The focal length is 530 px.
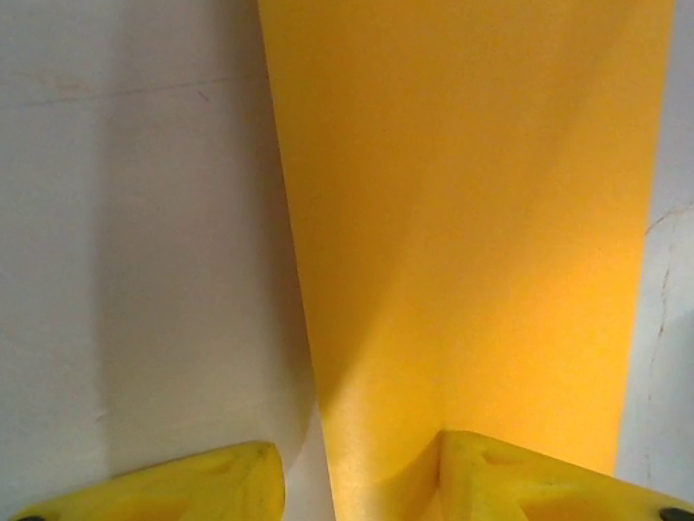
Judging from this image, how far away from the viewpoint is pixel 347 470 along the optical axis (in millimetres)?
95

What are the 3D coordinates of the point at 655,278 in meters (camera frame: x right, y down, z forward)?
(0.079, 0.004, 0.135)

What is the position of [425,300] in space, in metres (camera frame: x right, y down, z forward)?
(0.014, 0.007, 0.092)

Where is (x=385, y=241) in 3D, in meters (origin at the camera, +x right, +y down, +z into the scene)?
(0.006, -0.003, 0.084)

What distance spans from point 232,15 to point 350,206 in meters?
0.030

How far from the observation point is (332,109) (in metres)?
0.073

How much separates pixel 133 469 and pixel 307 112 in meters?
0.058

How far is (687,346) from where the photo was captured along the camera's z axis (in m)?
0.156

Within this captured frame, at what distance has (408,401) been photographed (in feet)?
0.316

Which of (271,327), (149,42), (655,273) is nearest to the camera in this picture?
(149,42)

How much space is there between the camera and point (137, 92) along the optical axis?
6.3 cm

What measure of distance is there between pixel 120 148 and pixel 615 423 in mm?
140

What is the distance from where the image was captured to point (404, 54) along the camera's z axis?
76 mm

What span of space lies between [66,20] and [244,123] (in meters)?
0.023

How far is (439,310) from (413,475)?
0.034 meters

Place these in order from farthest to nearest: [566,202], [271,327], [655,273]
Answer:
[655,273]
[566,202]
[271,327]

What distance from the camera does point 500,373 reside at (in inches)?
4.28

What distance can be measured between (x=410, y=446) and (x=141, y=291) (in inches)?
2.29

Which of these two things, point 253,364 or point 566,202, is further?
point 566,202

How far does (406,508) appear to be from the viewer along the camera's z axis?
0.104 m

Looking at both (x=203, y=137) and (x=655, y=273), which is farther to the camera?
(x=655, y=273)

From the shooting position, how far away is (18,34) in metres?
0.055
